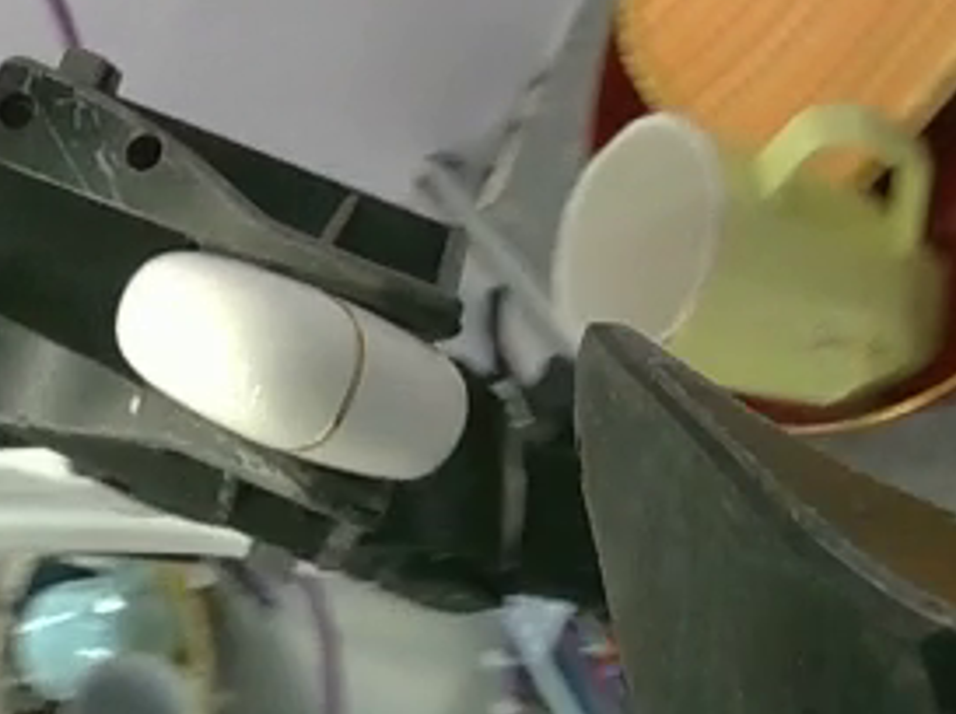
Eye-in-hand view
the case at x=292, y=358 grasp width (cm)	2.2
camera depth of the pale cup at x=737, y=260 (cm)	40.5
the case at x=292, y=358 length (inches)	2.1
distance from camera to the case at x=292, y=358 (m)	0.183
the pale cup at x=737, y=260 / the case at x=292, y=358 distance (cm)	25.8
